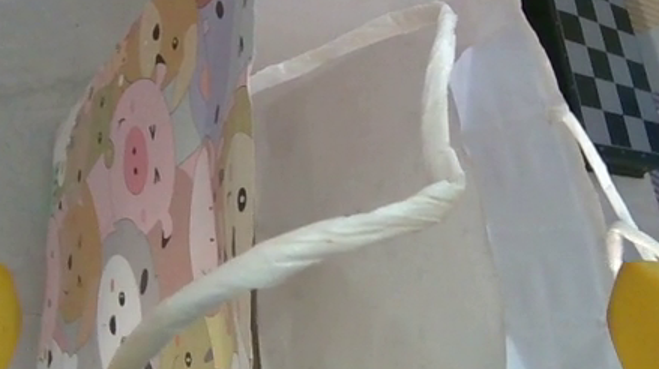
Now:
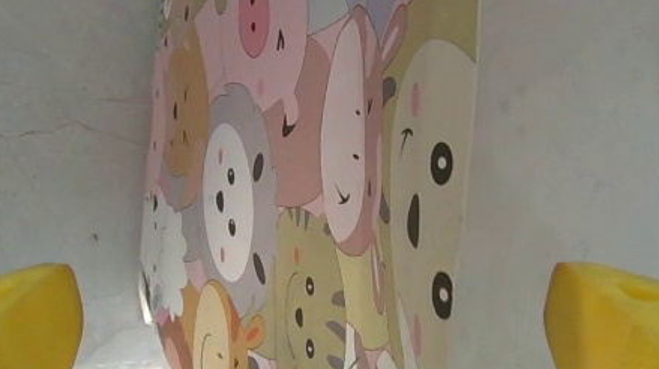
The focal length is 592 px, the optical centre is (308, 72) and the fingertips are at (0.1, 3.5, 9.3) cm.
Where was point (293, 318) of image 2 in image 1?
out of view
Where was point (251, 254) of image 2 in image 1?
[141, 357]
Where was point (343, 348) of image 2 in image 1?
out of view
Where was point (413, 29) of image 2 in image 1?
[228, 134]
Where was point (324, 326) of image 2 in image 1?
out of view
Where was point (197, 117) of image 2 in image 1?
[91, 259]
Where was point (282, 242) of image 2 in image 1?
[166, 334]
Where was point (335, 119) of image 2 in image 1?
[197, 220]
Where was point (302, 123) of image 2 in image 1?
[175, 233]
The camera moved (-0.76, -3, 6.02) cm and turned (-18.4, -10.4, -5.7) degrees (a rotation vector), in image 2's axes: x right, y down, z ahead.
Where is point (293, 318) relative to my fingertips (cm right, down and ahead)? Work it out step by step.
Match in image 1: out of view, so can't triangulate
Depth ≈ 14.9 cm
Right of the camera = (x − centre x) × depth ÷ focal length = (293 − 308) × 14.9 ÷ 592 = -0.4 cm
Down from the camera = (y − centre y) × depth ÷ focal length = (318 − 72) × 14.9 ÷ 592 = 6.2 cm
Offset = (right, down, depth) − fingertips = (-0.4, 6.2, 14.9) − (0.1, 3.5, 9.3) = (-0.5, 2.7, 5.6) cm
Would the fingertips close on that exact spot? no
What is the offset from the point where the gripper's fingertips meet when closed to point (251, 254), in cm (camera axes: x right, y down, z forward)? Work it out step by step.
Match in image 1: (141, 357)
Lens distortion: small
With the camera's turn undone = (141, 357) rotated by (18.4, 10.4, 5.7) degrees = (247, 132)
Disparity in y = 132 − 254 = -122 px
Pixels from centre = 132 − 72 = 60 px
Depth = (focal length × move down − pixels from centre × move ahead) ÷ disparity = (592 × (-3) − 60 × 6.02) ÷ (-122) = (-1776 − 361.2) ÷ (-122) = -2137.2 ÷ (-122) = 17.5 cm
Right of the camera = (x − centre x) × depth ÷ focal length = (251 − 308) × 17.5 ÷ 592 = -1.7 cm
Down from the camera = (y − centre y) × depth ÷ focal length = (254 − 72) × 17.5 ÷ 592 = 5.4 cm
Offset = (right, down, depth) − fingertips = (-1.7, 5.4, 17.5) − (0.1, 3.5, 9.3) = (-1.8, 1.9, 8.2) cm
Would the fingertips close on that exact spot? no
